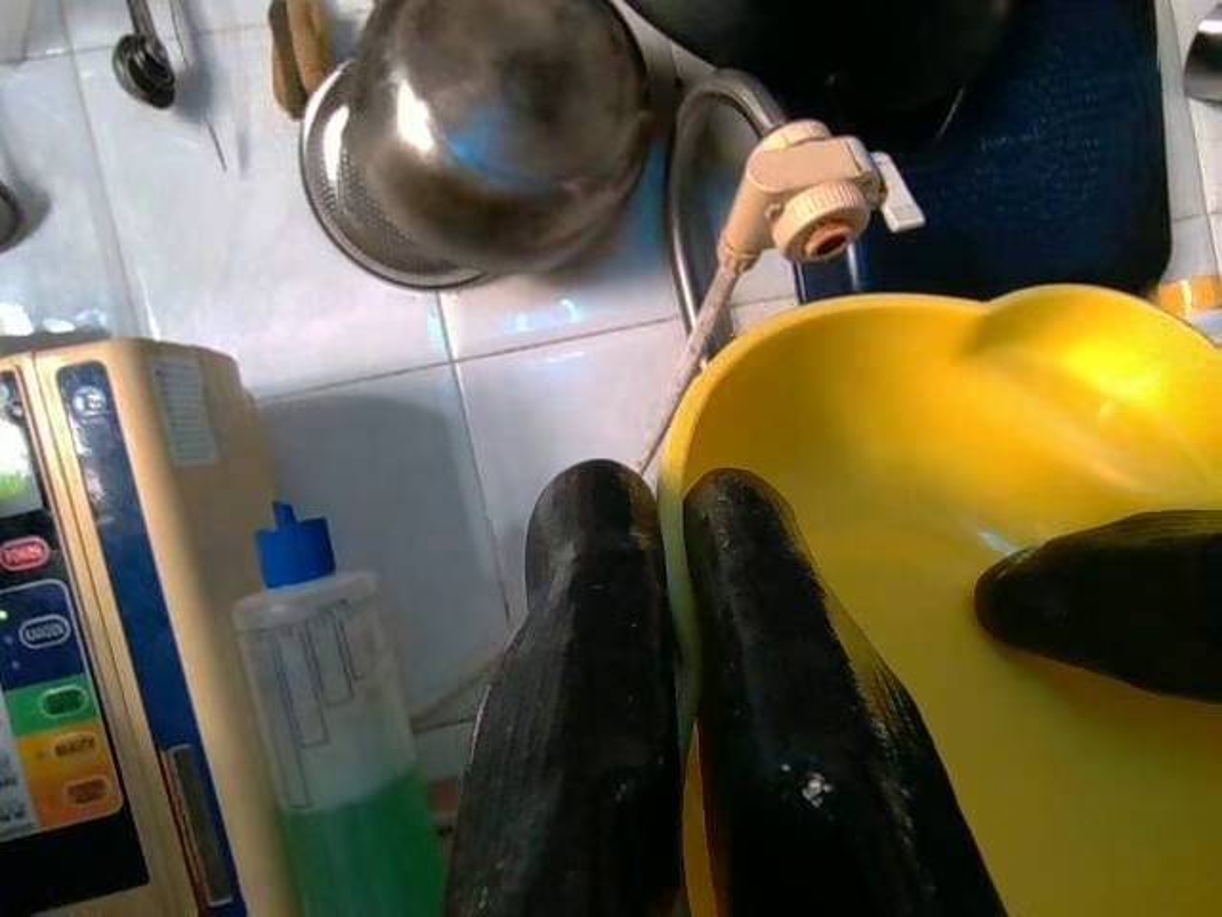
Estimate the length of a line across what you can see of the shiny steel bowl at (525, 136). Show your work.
True size ≈ 17.2 cm
Opposite edges: (344, 136), (648, 136)
Apparent size = 648 - 344 = 304 px
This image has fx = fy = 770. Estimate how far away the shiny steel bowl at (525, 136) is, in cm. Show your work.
Distance from the camera = focal length × true size / apparent size = 770 × 17.2 / 304 = 43.6 cm
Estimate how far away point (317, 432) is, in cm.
50.8
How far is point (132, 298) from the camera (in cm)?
49.3
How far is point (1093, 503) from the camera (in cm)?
16.3
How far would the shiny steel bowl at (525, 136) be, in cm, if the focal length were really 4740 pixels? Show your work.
Distance from the camera = focal length × true size / apparent size = 4740 × 17.2 / 304 = 268.2 cm
